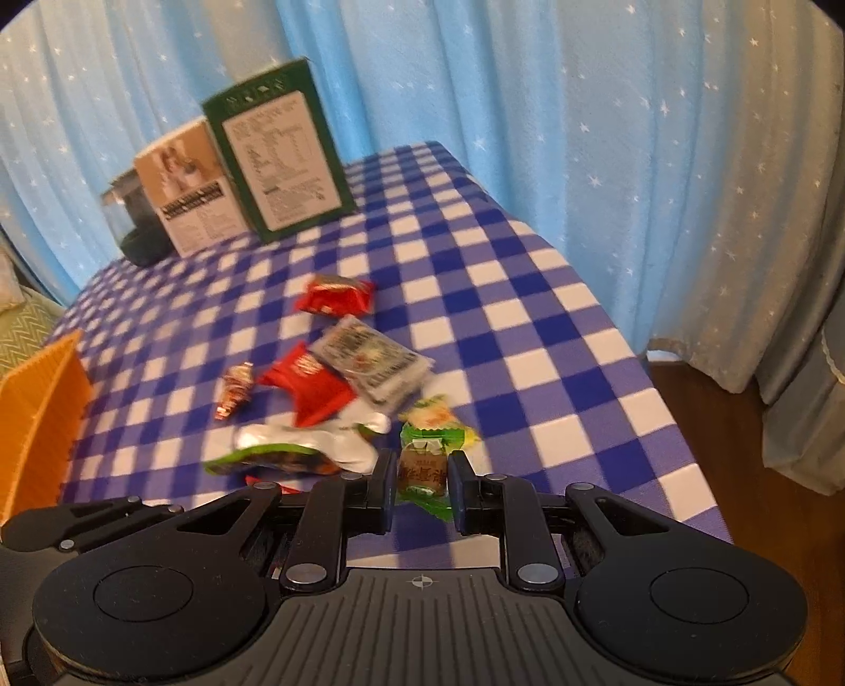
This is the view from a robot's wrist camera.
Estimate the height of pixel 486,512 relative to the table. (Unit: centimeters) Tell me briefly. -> Its height is 10.2cm.
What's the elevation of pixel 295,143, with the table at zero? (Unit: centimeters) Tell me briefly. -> Its height is 10.9cm.
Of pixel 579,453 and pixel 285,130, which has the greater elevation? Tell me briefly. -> It's pixel 285,130.
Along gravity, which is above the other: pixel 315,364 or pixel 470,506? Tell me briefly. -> It's pixel 470,506.
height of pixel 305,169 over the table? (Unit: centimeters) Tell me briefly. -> Its height is 7.4cm.
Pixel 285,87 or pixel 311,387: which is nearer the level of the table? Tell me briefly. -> Pixel 311,387 is lower.
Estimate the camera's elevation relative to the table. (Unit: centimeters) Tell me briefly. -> It's 19.6cm up.
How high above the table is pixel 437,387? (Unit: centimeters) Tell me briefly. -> It's 0.0cm up.
